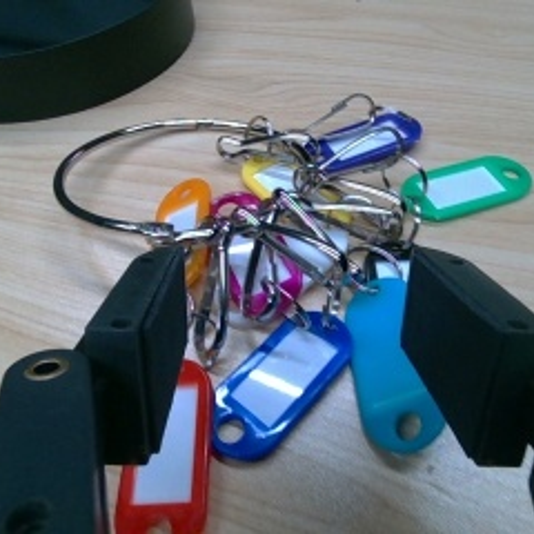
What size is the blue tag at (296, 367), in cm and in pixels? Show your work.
True size: about 4.7 cm
Edges: (215, 448), (341, 323)
Size in the image = sqrt((341 - 215)^2 + (448 - 323)^2) = 177 px
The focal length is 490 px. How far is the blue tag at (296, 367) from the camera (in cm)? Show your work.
Depth = focal length * true size / size in the image = 490 * 4.7 / 177 = 13.0 cm
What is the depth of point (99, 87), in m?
0.213
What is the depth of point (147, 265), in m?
0.092
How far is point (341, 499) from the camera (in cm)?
11.0
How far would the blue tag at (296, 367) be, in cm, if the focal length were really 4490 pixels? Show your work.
Depth = focal length * true size / size in the image = 4490 * 4.7 / 177 = 119.2 cm
